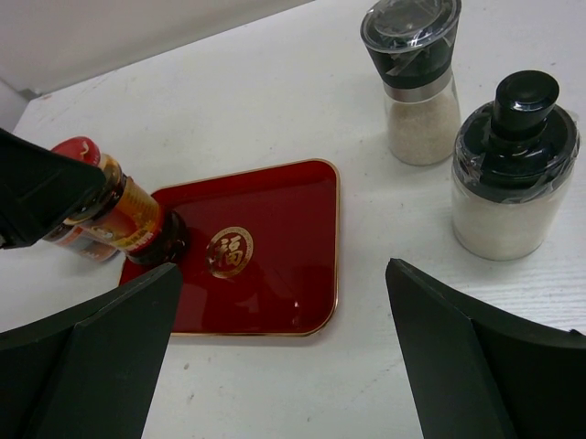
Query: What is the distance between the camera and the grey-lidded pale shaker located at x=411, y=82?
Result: The depth is 24.6 cm.
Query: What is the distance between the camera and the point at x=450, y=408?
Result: The depth is 8.9 cm.
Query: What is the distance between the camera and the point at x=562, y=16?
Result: The depth is 34.1 cm.
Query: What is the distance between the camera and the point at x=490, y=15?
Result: The depth is 37.5 cm.
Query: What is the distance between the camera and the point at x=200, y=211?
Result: The depth is 40.0 cm.
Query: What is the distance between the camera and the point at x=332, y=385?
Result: The depth is 27.2 cm.
